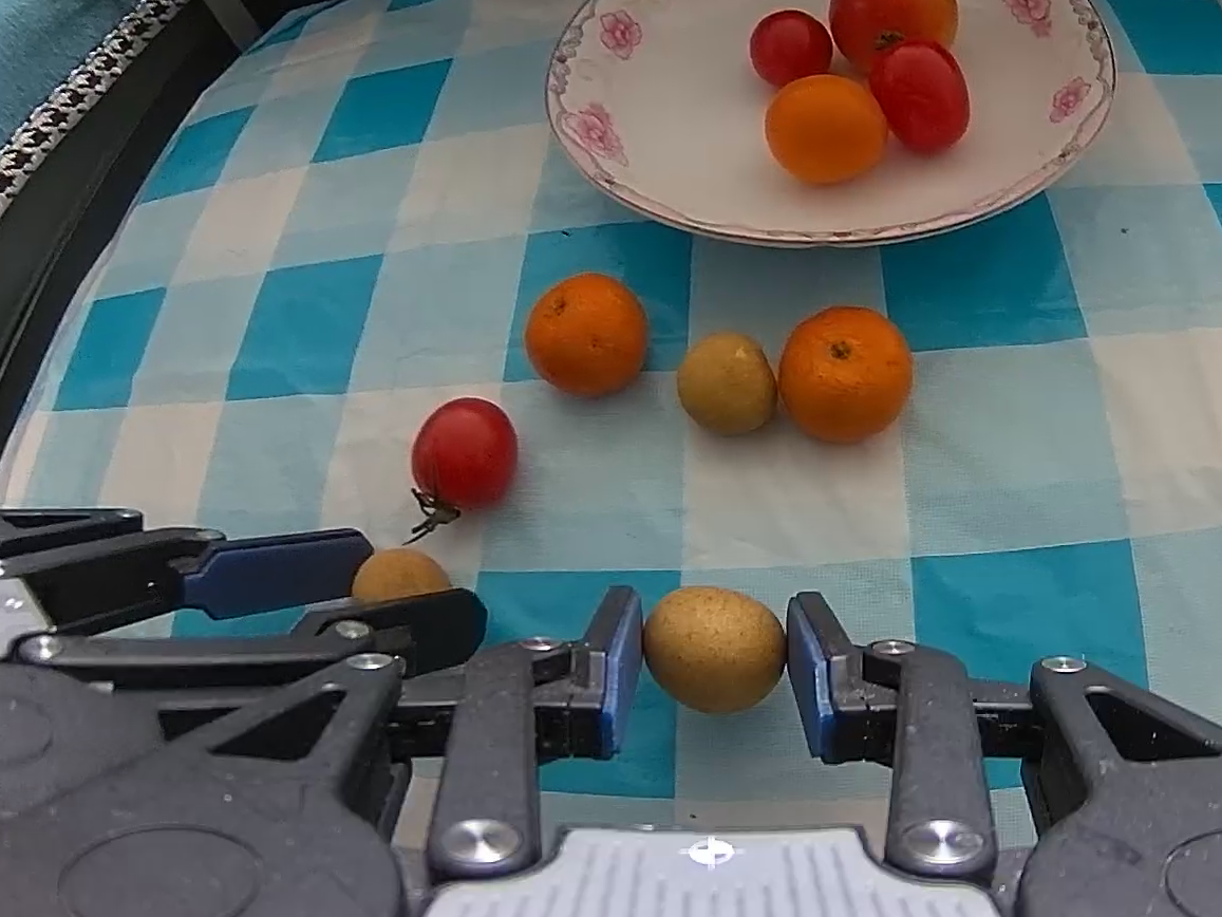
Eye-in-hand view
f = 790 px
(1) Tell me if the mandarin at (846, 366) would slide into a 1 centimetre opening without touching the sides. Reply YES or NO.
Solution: NO
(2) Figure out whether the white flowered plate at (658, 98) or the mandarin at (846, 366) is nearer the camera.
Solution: the mandarin
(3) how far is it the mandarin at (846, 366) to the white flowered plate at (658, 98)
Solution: approx. 5.2 inches
